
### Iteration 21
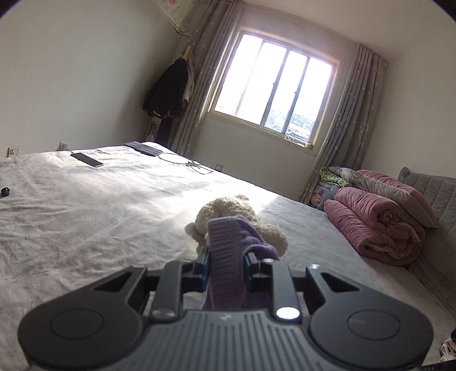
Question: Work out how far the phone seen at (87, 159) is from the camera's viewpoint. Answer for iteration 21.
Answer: 2.6 feet


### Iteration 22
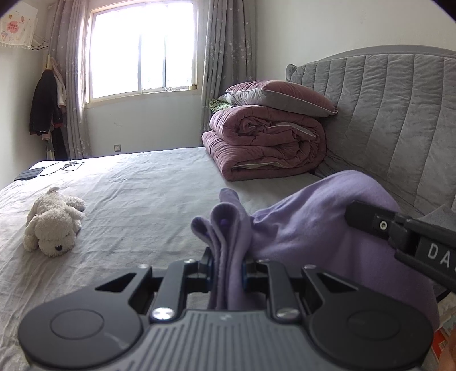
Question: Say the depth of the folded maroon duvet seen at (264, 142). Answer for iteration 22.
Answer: 2.9 feet

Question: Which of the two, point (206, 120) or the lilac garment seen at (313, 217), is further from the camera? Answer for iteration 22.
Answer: point (206, 120)

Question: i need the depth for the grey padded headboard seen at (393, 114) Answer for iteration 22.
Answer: 1.8 feet

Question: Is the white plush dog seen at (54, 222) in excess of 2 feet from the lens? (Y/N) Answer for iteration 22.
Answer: N

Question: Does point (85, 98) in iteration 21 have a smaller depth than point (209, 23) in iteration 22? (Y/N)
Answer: Y

